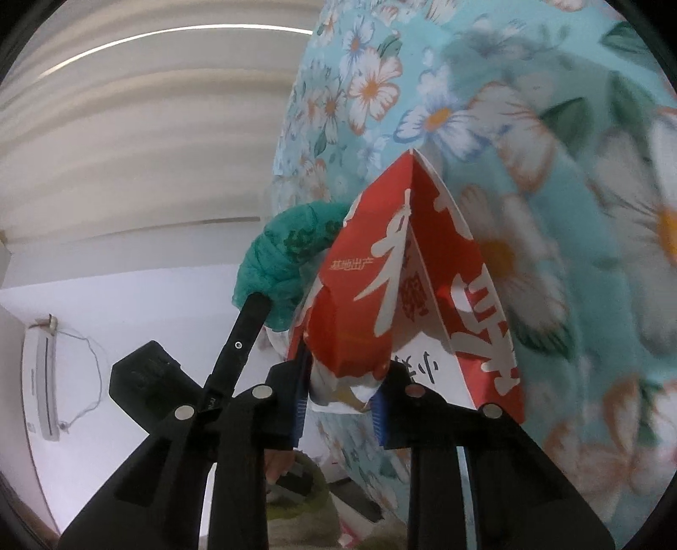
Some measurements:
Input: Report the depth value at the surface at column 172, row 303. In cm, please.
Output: About 124.7 centimetres.
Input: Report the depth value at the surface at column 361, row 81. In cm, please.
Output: About 16.6 centimetres.
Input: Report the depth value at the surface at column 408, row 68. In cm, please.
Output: About 11.8 centimetres.
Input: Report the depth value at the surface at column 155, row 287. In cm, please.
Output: About 113.9 centimetres.
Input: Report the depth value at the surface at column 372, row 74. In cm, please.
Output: About 15.0 centimetres.
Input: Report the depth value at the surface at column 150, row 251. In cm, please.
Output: About 112.3 centimetres.
